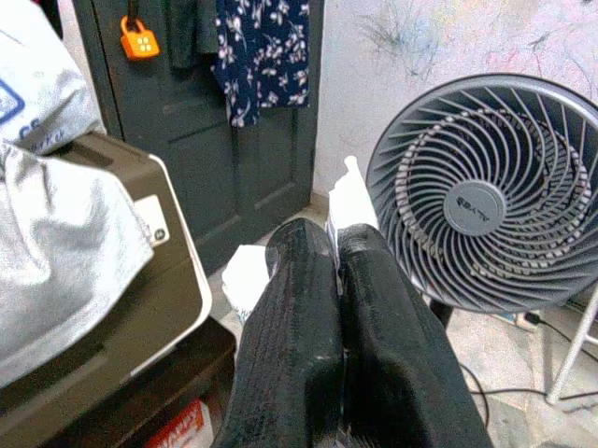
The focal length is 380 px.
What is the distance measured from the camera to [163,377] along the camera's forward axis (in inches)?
19.06

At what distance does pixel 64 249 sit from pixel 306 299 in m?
0.298

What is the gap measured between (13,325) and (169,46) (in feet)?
2.397

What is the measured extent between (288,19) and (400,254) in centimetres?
82.8

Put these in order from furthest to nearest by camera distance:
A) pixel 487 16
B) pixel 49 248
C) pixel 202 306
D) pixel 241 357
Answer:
pixel 487 16
pixel 202 306
pixel 49 248
pixel 241 357

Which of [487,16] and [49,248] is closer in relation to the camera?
[49,248]

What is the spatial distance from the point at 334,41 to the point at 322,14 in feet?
0.306

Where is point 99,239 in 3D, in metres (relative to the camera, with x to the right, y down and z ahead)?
(-0.173, 0.016, 0.324)

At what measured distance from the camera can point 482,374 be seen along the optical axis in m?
0.946

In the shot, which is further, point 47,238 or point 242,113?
point 242,113

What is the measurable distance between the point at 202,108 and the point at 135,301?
710 millimetres

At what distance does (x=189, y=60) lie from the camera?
33.79 inches

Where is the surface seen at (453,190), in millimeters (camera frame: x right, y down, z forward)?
(165, -32, 399)

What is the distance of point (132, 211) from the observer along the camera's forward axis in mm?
352

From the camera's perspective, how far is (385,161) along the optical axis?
0.443 metres

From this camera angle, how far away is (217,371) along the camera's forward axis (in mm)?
532

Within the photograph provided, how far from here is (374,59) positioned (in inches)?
47.19

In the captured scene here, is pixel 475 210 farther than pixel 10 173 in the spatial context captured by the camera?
Yes

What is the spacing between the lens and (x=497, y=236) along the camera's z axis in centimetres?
39.5

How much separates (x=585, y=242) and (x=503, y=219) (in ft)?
0.244

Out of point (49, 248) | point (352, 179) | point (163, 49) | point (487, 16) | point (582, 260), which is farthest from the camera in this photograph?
point (487, 16)

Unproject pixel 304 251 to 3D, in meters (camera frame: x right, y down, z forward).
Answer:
(0.001, 0.006, 0.076)

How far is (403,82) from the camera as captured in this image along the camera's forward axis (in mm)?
1176
